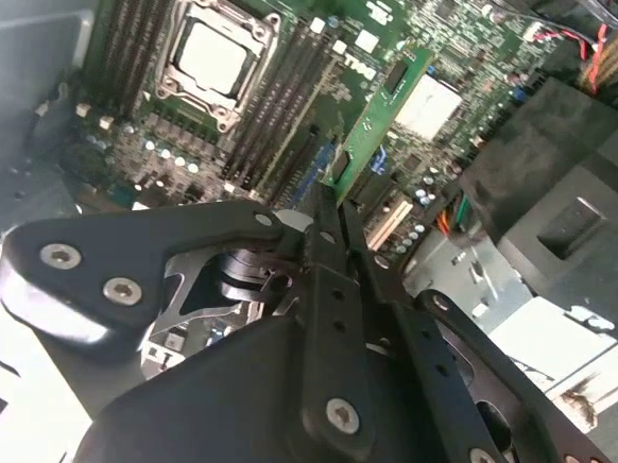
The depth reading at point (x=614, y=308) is 24 cm.
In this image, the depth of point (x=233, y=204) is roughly 12 cm.
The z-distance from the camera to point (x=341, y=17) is 31 cm.
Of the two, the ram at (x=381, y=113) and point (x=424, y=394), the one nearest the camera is point (x=424, y=394).
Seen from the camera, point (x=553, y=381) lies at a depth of 28 cm.
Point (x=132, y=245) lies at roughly 8 cm from the camera.
